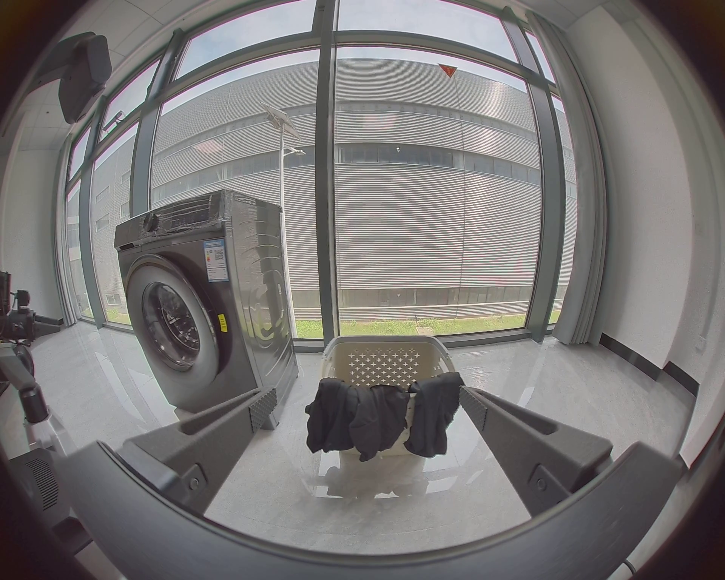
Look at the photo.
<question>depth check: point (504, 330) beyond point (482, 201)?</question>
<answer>yes</answer>
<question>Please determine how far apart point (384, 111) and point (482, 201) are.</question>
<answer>The actual distance between point (384, 111) and point (482, 201) is close to 0.778m.</answer>
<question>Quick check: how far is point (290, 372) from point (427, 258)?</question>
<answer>The actual distance between point (290, 372) and point (427, 258) is close to 0.958m.</answer>
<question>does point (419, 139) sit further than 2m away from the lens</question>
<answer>no</answer>
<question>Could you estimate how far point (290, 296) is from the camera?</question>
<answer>Point (290, 296) is at a depth of 1.162m.</answer>
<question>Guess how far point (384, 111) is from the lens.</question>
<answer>The scene depth at point (384, 111) is 0.855m.</answer>
